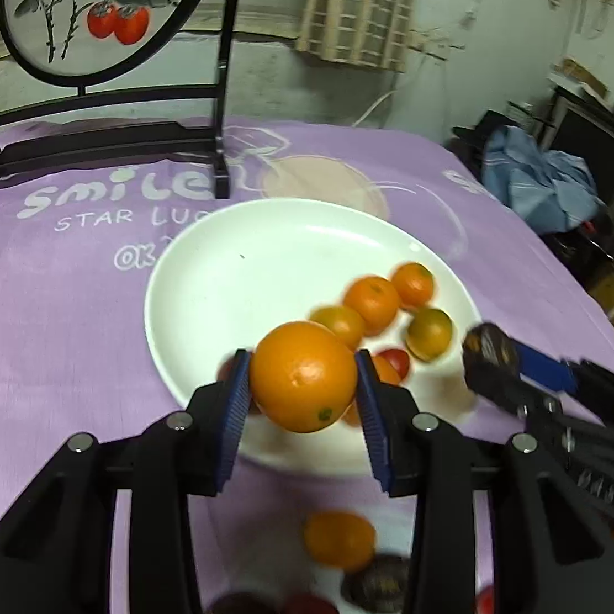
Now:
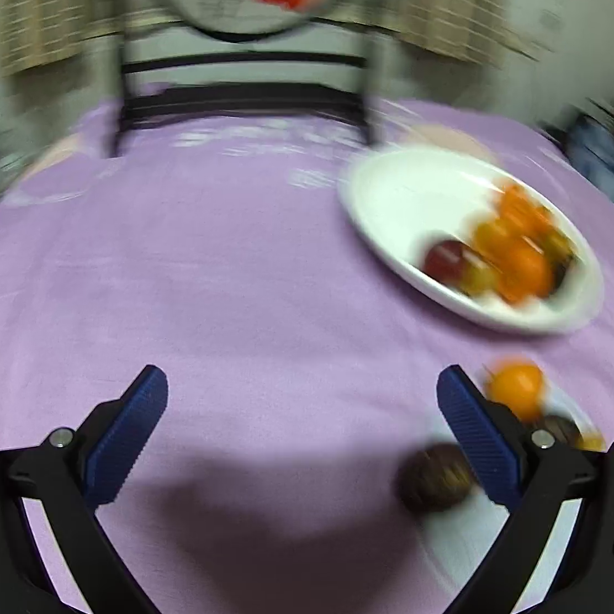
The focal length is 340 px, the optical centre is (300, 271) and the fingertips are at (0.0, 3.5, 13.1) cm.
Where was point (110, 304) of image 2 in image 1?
out of view
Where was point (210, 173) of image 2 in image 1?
[34, 257]
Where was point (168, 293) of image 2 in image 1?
out of view
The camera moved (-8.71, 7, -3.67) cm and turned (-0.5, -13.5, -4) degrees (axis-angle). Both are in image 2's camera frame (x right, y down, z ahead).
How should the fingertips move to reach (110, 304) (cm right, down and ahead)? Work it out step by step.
Match in image 1: out of view, so can't triangulate
Depth by eye ~ 20.4 cm
Right of the camera ~ -13.0 cm
Down from the camera ~ 2.3 cm
Offset = (right, down, depth) - fingertips = (-13.0, 2.3, 20.4) - (0.0, 3.5, 13.1) = (-13.0, -1.2, 7.3) cm
If I closed now, would that point be between the fingertips? no
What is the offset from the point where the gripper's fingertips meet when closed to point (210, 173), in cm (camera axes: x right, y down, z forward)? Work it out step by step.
Match in image 1: (34, 257)
Lens distortion: large, but it mostly cancels out here
Corrected for the turn = (34, 257) rotated by (0.5, 13.5, 4) degrees = (146, 243)
Shift in y = 243 - 173 = 70 px
Pixels from centre = 243 - 271 = -28 px
Depth = (focal length * move down - pixels from centre * move ahead) / shift = (340 * 7 - (-28) * (-3.67)) / 70 = (2380 - 102.76) / 70 = 2277.24 / 70 = 32.5 cm
Right of the camera ~ -9.1 cm
Down from the camera ~ -9.9 cm
Offset = (right, down, depth) - fingertips = (-9.1, -9.9, 32.5) - (0.0, 3.5, 13.1) = (-9.1, -13.4, 19.4) cm
If I closed now, would that point be between the fingertips? no
